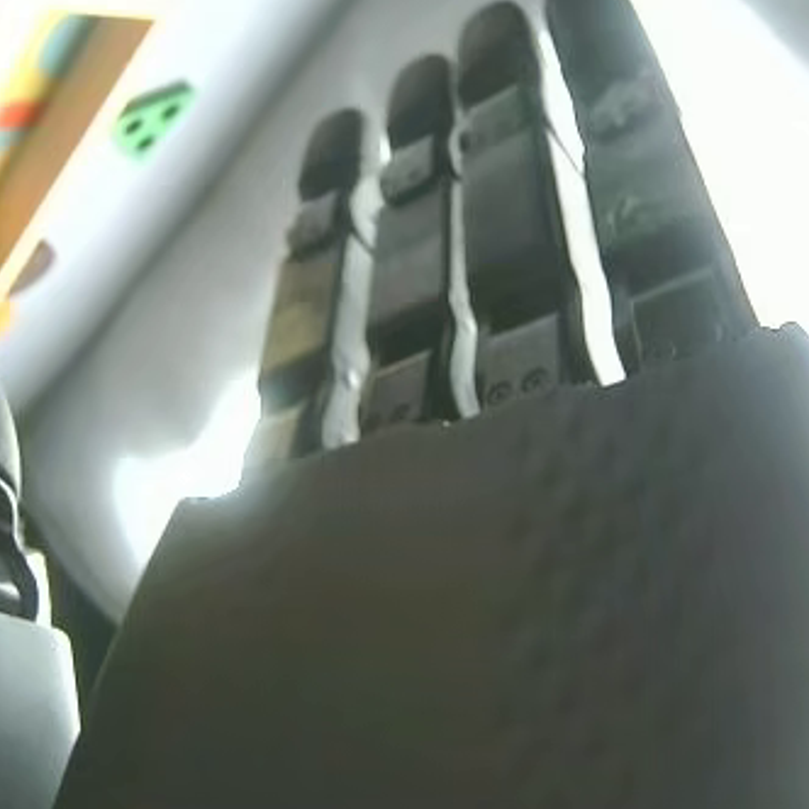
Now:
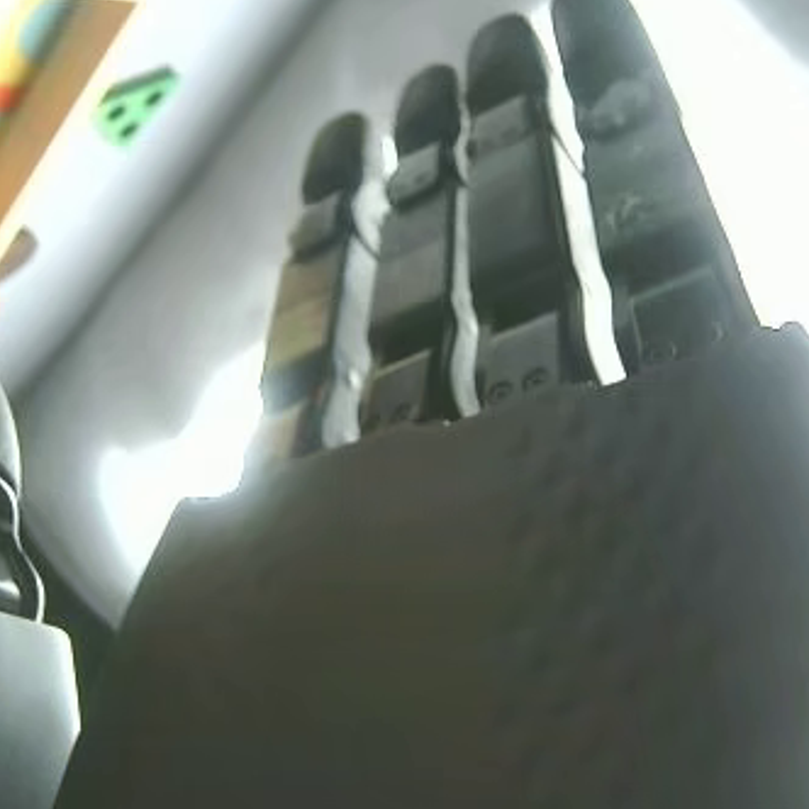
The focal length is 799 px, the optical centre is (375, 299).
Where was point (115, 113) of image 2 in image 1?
[132, 127]
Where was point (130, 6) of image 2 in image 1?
[147, 23]
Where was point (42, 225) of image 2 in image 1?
[60, 237]
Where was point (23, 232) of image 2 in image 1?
[42, 245]
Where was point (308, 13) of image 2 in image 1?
[321, 25]
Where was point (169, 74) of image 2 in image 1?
[185, 88]
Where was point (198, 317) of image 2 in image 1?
[213, 326]
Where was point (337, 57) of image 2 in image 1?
[350, 68]
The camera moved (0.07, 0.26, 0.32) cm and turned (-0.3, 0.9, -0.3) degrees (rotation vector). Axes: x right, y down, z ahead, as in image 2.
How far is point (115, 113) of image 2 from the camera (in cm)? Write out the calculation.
Same point in image 1: (132, 127)
Lens distortion: small
Corrected for the turn = (132, 127) rotated by (0.3, -0.9, 0.3) degrees = (119, 120)
Parallax in y = 120 − 113 = 7 px, too small to triangulate
Depth by eye ≈ 37.0 cm
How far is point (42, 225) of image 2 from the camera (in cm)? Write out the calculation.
Same point in image 1: (60, 237)
Lens distortion: small
Corrected for the turn = (60, 237) rotated by (0.3, -0.9, 0.3) degrees = (46, 231)
Parallax in y = 231 − 225 = 6 px, too small to triangulate
Depth by eye ≈ 42.1 cm
